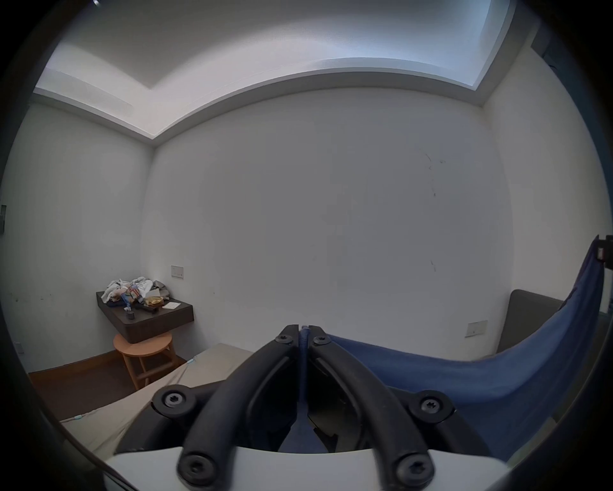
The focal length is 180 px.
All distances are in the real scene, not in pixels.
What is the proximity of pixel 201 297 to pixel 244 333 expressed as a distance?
1.423 ft

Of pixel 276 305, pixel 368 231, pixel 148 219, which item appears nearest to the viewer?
pixel 368 231

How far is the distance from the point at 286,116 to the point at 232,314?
55.83 inches

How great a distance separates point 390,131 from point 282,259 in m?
1.024

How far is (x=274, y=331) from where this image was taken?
1039 millimetres

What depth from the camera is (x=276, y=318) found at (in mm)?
1036

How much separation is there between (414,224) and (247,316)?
1.143 meters

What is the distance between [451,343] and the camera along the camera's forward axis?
764 millimetres

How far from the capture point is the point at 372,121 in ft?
3.017

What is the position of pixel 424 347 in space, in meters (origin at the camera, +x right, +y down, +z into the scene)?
(0.688, 0.593, 0.811)

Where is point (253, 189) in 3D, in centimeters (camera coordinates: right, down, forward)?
(-34.1, -36.2, 109.5)

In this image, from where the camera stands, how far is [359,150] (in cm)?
93.9

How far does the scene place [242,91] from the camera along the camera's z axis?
99.6cm

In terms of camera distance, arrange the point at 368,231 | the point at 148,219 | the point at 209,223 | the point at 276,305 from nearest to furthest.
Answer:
the point at 368,231
the point at 276,305
the point at 209,223
the point at 148,219

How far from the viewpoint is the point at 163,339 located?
0.847 meters

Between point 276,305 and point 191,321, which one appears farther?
point 191,321

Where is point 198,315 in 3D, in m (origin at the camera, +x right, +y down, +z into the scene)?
(-0.850, 0.547, 1.204)

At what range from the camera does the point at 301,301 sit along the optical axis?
1.001 metres

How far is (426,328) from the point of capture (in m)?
0.819

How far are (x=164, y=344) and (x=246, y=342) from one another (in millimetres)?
567

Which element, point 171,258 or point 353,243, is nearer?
point 353,243

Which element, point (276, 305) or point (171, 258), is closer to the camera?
point (276, 305)

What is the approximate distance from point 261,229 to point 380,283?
0.747m
